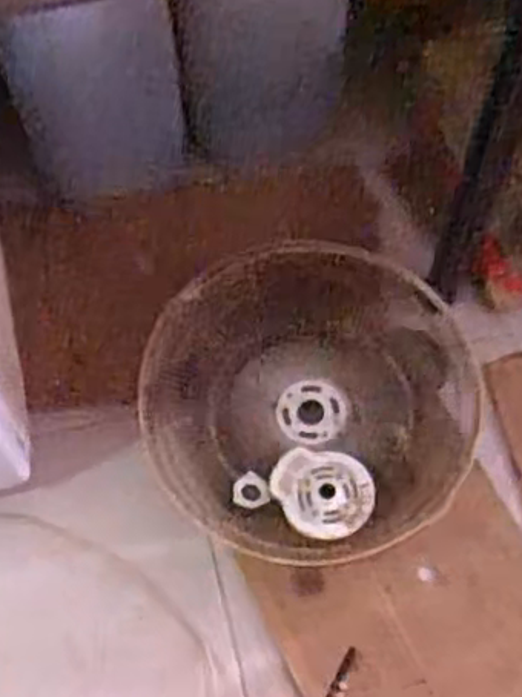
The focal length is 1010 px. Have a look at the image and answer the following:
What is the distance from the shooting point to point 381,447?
132.8 centimetres

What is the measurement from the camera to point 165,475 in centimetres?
131.9

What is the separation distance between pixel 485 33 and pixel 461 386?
0.435 meters

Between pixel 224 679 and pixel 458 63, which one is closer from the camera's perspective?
pixel 224 679

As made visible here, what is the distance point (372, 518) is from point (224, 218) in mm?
541

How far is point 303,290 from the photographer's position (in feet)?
4.687

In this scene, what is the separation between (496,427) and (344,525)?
28.6 centimetres

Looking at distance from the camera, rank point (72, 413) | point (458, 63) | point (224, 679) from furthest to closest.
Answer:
point (72, 413) → point (458, 63) → point (224, 679)

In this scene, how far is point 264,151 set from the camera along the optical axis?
1.486 m

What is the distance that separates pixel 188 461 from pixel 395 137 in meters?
0.526

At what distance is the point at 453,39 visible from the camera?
1.306 m

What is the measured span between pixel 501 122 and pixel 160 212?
0.511 m

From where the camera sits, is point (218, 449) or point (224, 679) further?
point (218, 449)

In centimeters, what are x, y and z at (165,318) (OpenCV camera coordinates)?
(-12.8, -3.8, 136.5)

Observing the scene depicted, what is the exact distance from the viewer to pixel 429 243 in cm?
150.6

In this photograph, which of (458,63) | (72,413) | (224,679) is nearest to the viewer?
(224,679)

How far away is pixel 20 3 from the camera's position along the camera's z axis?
4.098ft

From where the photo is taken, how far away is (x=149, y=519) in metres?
1.296

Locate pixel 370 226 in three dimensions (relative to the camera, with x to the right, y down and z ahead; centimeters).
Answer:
(16.1, -17.5, 152.3)

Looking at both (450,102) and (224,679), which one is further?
(450,102)

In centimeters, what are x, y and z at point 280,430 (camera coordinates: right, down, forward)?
(2.6, 11.1, 134.8)

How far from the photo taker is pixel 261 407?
1.358m

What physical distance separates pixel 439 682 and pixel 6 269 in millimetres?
901
